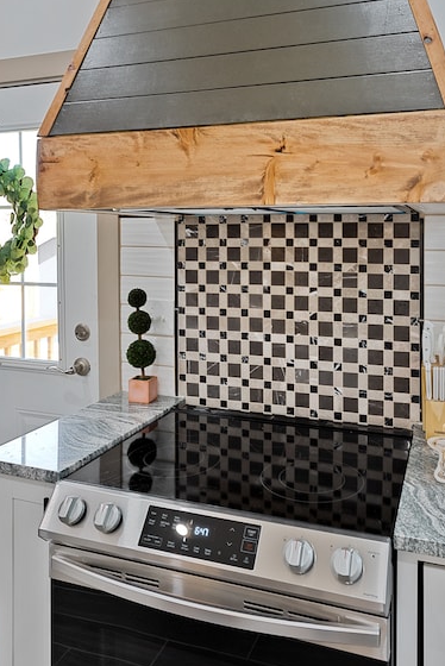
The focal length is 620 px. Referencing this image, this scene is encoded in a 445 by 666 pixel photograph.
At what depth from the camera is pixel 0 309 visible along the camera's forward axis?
2.53m

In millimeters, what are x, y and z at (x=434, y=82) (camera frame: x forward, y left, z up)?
(1201, -427, 503)

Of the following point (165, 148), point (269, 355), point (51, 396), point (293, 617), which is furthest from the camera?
point (51, 396)

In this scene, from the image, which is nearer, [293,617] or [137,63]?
[293,617]

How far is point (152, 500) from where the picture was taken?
1374 mm

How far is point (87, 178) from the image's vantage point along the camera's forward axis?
1.52m

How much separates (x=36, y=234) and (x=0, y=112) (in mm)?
494

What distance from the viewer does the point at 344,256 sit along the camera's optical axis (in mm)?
1840

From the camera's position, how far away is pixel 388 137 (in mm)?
1225

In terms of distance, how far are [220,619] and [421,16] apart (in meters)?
1.29

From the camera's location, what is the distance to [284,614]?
3.96 feet

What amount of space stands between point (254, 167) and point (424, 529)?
83cm

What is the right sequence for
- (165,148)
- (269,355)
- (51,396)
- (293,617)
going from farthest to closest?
(51,396)
(269,355)
(165,148)
(293,617)

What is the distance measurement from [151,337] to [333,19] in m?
1.20

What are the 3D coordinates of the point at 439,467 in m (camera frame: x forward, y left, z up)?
(1.42, -0.50, -0.31)

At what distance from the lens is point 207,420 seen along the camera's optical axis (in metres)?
1.94

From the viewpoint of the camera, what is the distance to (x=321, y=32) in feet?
4.26

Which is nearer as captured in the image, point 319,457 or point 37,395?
point 319,457

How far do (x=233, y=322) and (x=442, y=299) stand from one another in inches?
25.7

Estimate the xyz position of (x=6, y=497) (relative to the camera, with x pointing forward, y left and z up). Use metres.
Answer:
(1.61, 0.54, -0.41)

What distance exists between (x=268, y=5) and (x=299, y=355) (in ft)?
3.26

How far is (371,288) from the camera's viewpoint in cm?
182
